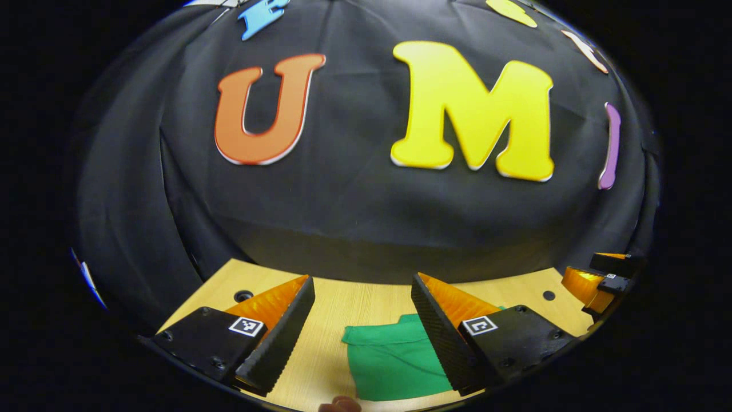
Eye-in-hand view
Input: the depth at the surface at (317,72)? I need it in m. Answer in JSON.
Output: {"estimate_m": 0.211}
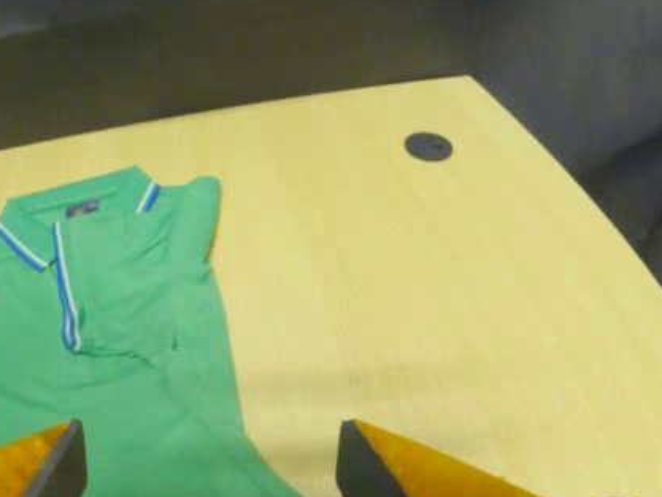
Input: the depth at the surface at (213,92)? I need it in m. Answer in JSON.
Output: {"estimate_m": 0.571}
